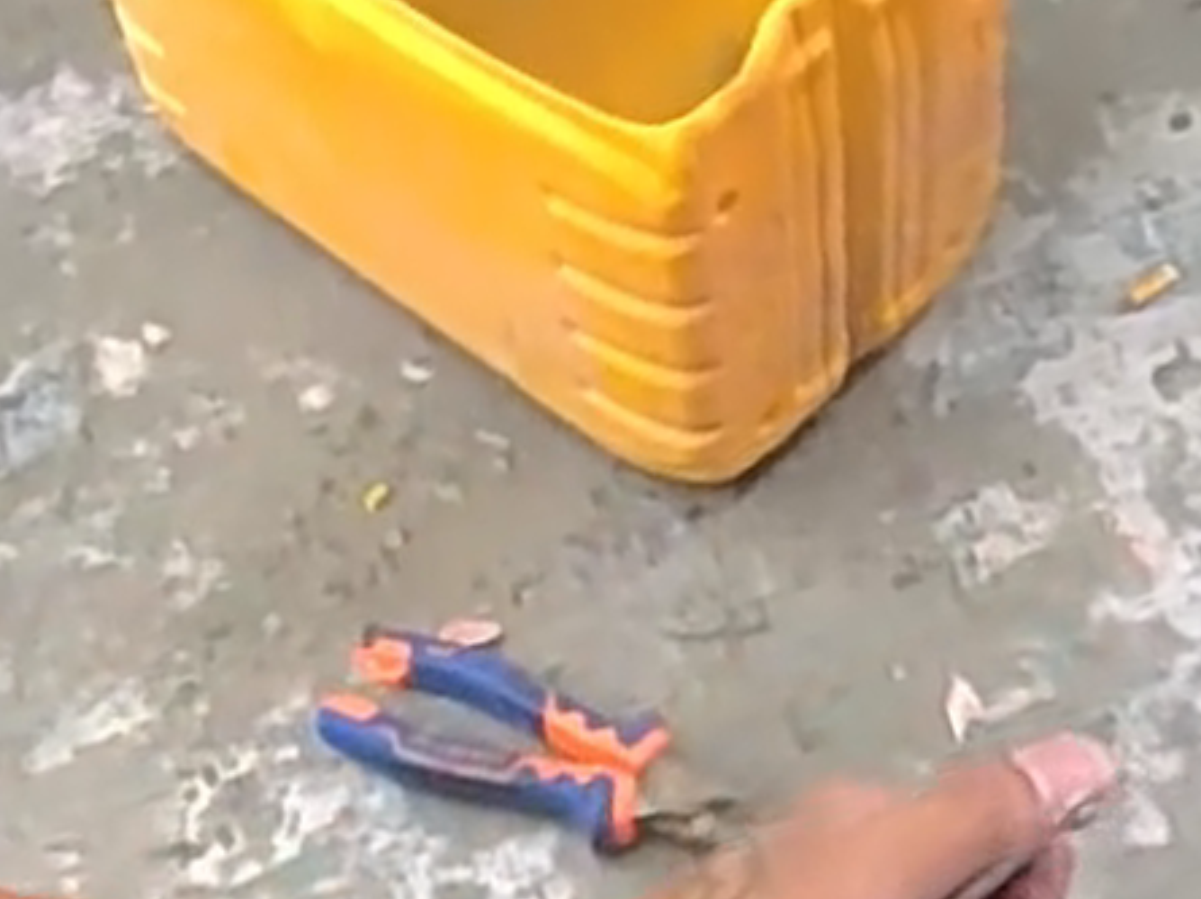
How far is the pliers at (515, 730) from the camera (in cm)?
83.4
